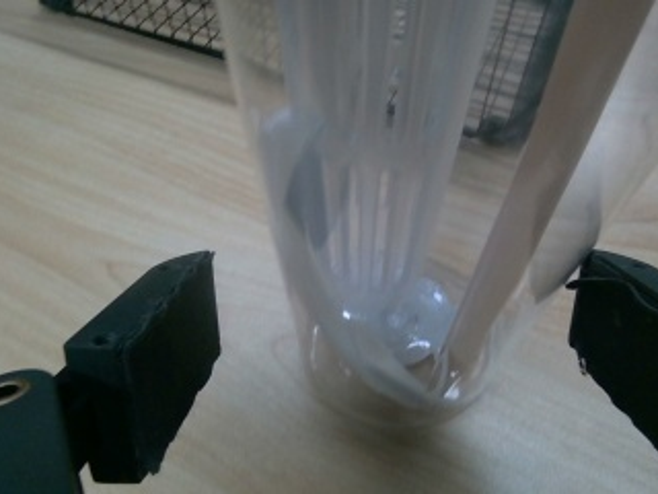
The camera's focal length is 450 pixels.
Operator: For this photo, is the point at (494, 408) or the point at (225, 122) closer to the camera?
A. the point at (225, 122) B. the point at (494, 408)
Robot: B. the point at (494, 408)
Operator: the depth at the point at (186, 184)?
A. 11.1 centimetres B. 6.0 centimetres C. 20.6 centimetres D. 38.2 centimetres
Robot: C. 20.6 centimetres
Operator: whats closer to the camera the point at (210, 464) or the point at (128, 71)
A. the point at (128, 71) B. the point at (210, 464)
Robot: B. the point at (210, 464)
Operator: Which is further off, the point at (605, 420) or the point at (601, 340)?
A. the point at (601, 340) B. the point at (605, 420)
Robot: B. the point at (605, 420)
